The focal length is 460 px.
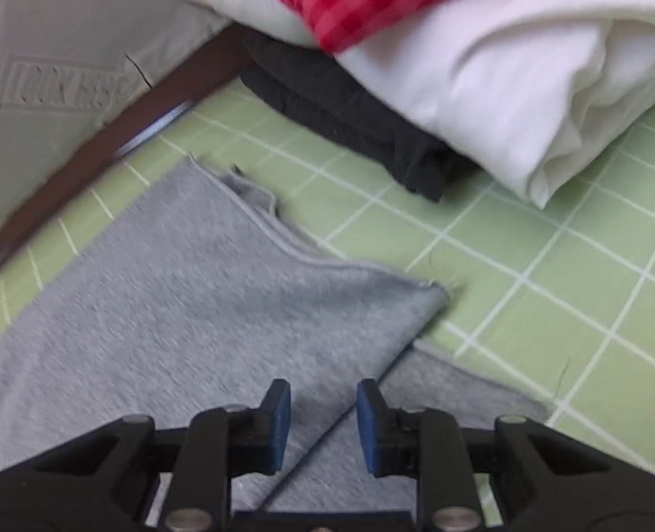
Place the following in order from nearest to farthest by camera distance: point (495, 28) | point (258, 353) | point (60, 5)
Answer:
point (495, 28) → point (258, 353) → point (60, 5)

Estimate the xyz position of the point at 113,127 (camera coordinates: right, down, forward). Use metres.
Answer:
(-0.189, -0.123, 0.362)

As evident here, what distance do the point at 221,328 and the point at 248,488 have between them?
3.17 inches

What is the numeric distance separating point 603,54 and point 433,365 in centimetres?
15.5

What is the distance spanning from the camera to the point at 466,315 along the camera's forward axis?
0.190 meters

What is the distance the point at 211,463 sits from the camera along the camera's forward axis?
2.86 inches

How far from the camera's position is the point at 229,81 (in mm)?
411

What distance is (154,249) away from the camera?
0.262 metres

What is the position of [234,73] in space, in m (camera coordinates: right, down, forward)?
(-0.090, -0.187, 0.409)

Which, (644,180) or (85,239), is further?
(85,239)

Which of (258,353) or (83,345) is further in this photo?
(83,345)

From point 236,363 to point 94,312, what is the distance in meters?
0.111

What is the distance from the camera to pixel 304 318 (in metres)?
0.205

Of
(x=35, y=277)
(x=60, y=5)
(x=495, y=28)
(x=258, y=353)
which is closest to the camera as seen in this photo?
(x=495, y=28)

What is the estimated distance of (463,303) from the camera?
0.195m

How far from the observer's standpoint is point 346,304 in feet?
0.666

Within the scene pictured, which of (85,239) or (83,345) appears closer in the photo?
(83,345)

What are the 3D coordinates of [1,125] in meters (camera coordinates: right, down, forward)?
(-0.247, -0.108, 0.272)

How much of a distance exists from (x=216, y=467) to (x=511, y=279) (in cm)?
16.4

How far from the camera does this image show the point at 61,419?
0.202m

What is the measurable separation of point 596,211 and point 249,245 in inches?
7.21

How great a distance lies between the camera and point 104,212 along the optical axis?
335mm

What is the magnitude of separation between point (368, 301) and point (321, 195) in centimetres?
9.1
